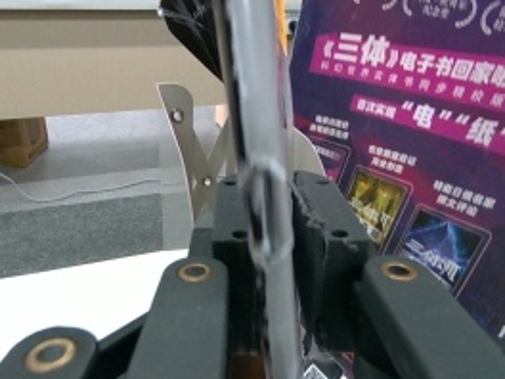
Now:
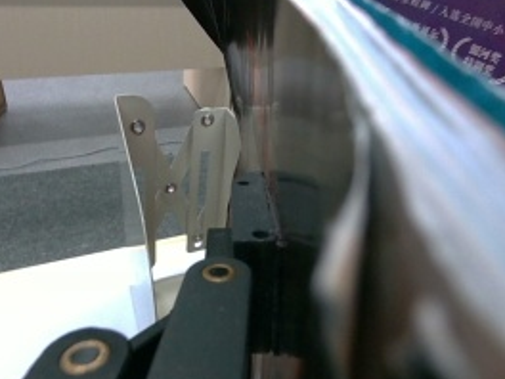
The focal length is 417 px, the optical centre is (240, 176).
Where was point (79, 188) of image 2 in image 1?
[114, 219]
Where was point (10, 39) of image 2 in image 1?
[55, 78]
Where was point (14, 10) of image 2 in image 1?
[59, 51]
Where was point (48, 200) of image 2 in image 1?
[84, 230]
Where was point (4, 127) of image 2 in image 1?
[45, 162]
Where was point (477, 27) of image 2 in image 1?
out of view
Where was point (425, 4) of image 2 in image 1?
out of view
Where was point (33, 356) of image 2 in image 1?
hidden
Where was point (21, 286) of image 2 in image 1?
[62, 281]
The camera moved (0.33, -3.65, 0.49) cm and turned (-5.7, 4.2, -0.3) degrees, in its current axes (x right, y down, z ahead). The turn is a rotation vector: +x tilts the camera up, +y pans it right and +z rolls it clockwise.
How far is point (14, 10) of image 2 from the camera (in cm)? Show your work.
Match in image 1: (59, 51)
Lens distortion: small
With the camera's turn undone = (59, 51) rotated by (5.7, -4.2, 0.3) degrees = (15, -2)
Shift in y = -2 - 10 = -12 px
Pixels from centre = -2 - 176 = -178 px
Depth = (focal length * move down - pixels from centre * move ahead) / shift = (417 * (-3.65) - (-178) * 0.49) / (-12) = (-1522.05 - (-87.22)) / (-12) = -1434.83 / (-12) = 119.6 cm
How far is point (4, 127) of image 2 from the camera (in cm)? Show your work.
Match in image 1: (45, 162)
Lens distortion: small
With the camera's turn undone = (45, 162) rotated by (5.7, -4.2, 0.3) degrees = (5, 118)
Shift in y = 118 - 127 = -9 px, too small to triangulate
Estimated depth ≈ 166.9 cm
